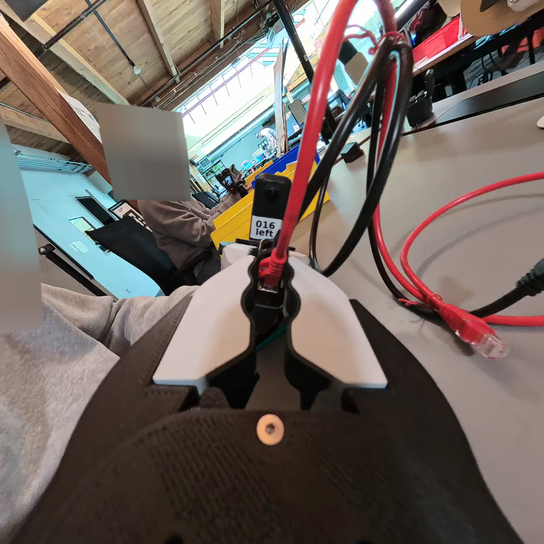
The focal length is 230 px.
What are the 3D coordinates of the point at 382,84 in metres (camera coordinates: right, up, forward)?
(0.048, 0.081, 0.098)

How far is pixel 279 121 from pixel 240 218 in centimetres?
96.9

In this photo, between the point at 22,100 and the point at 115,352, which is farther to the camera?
the point at 22,100

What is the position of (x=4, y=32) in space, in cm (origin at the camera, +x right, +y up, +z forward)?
(-154.3, 137.9, 131.5)

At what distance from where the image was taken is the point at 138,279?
14.814ft

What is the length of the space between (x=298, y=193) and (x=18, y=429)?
31.8 cm

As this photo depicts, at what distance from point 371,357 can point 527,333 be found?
0.445 ft

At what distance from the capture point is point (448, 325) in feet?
0.50

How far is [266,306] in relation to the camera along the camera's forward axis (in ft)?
0.45

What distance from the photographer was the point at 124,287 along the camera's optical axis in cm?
404.2

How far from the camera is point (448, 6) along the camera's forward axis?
1.39 m

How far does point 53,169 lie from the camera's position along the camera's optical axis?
4.39m

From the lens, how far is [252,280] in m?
0.11

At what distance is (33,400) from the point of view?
229 millimetres

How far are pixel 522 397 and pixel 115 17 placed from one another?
5290mm

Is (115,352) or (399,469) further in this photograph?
(115,352)

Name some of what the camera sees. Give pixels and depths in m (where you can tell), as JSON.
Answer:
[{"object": "red cord", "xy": [306, 132]}, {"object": "grey table", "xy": [471, 220], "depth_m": 0.229}, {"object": "red plug", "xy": [272, 265], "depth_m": 0.121}, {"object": "loose red connector", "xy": [471, 332], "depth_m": 0.132}]

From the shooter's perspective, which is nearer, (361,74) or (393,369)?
(393,369)
